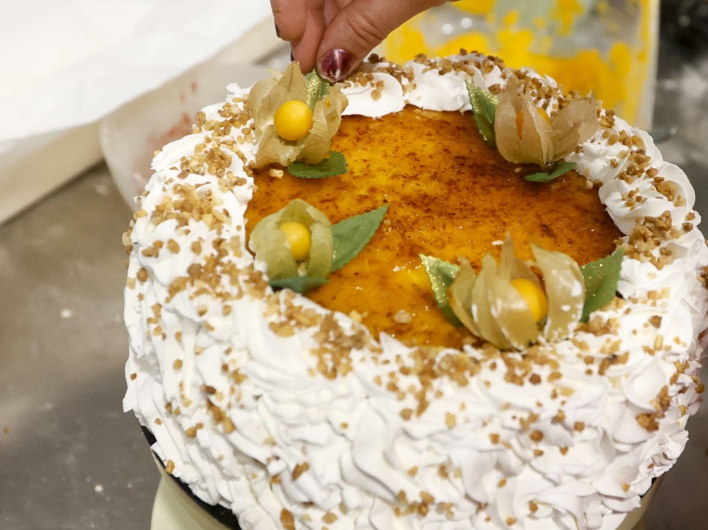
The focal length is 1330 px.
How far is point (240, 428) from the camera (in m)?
0.517
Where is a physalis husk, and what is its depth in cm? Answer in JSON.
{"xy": [518, 298], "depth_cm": 51.9}
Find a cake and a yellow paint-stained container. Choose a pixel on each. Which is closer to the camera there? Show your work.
Cake: pixel (419, 316), depth ≈ 54.3 cm
Yellow paint-stained container: pixel (553, 34), depth ≈ 87.0 cm
Depths: 54.3 < 87.0
Answer: cake
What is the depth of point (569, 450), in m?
0.523
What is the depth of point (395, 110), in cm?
64.6
